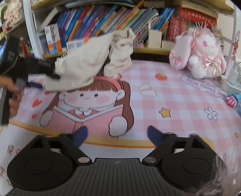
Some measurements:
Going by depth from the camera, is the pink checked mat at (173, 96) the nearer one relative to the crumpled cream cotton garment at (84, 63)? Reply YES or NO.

YES.

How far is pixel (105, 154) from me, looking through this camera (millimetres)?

Close to 152 millimetres.

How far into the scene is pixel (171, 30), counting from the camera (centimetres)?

Around 35.4 centimetres.

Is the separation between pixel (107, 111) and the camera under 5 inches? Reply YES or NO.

NO.

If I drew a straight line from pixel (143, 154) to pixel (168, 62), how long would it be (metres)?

Roughly 0.393 metres.

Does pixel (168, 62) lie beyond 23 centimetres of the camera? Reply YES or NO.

YES.

